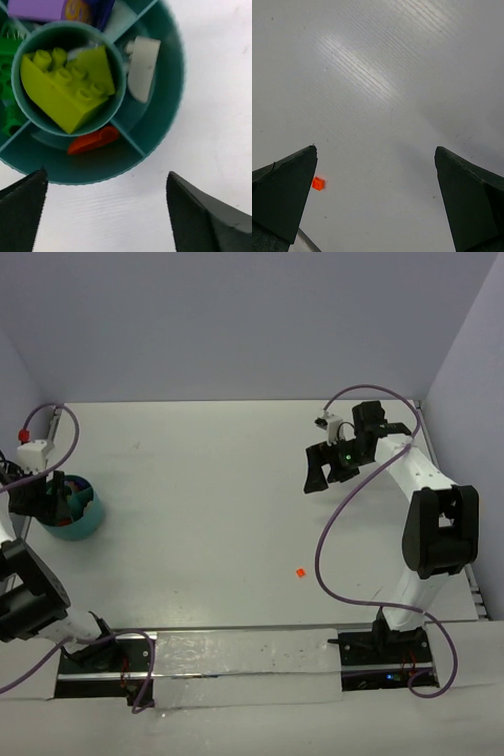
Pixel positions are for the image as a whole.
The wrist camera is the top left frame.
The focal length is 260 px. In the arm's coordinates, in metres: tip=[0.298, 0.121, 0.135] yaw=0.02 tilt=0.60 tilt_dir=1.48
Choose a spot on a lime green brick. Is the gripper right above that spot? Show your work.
Lime green brick: at (67, 84)
Spot straight below the gripper: (103, 143)
Offset right in the image: about -0.021 m
Offset up in the image: about 0.051 m
Image right, in the arm's axes = (cos(yaw), sin(yaw)) = (cos(0.02), sin(0.02)) = (1.000, 0.020)
Image up, in the arm's axes = (-sin(yaw), cos(yaw)) = (-0.020, 1.000)
Move = offset right * image right + offset up * image up = -0.021 * (1.000, 0.020) + 0.051 * (-0.020, 1.000) = (-0.022, 0.051) m
Goal = tip + move = (0.298, 0.121) + (-0.022, 0.051) = (0.276, 0.172) m
Distance to move = sqrt((-0.022)^2 + 0.051^2) = 0.056 m
Lined up (within 0.02 m)? 0.056 >= 0.02, so no
